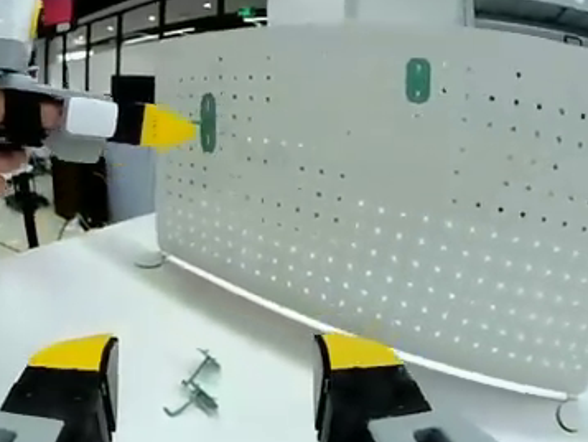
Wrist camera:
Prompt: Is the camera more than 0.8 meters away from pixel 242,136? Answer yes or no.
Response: No.

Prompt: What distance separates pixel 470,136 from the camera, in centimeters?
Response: I'd say 30.4 centimeters.

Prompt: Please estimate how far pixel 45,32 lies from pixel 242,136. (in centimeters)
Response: 48.0 centimeters or so.

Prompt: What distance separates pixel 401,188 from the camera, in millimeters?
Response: Estimated at 356 millimeters.

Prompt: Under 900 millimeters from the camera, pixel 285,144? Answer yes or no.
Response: Yes.

